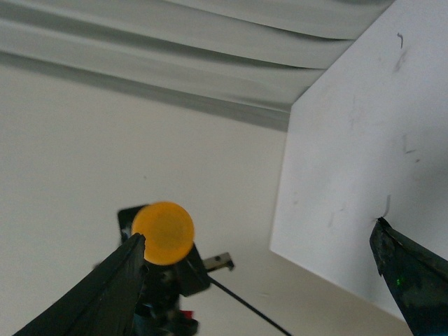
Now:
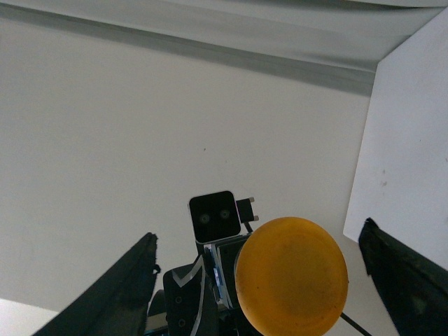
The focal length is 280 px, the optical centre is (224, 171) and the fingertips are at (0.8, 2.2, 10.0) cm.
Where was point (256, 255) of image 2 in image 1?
[143, 219]
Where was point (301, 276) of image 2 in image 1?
[166, 229]
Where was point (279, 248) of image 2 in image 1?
[155, 215]
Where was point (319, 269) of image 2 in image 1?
[177, 226]
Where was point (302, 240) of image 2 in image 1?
[168, 211]
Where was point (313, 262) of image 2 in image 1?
[174, 223]
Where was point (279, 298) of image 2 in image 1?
[154, 240]
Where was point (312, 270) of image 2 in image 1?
[172, 226]
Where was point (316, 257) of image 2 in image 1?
[175, 220]
